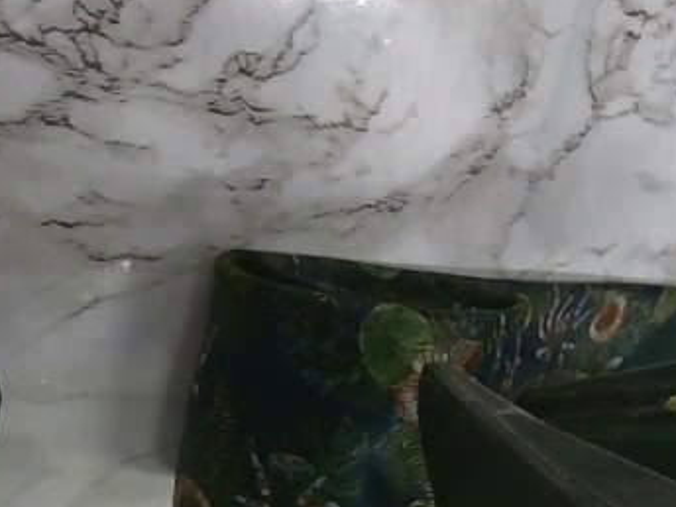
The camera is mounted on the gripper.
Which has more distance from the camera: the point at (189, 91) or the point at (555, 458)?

The point at (189, 91).

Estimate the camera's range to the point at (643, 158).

281 mm.

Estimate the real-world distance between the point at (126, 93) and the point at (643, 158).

190 mm.

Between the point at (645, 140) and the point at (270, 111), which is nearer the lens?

The point at (270, 111).

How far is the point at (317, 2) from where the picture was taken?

186 mm.

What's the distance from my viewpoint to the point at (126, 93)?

164 mm.

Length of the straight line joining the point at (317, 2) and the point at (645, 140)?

144 mm.

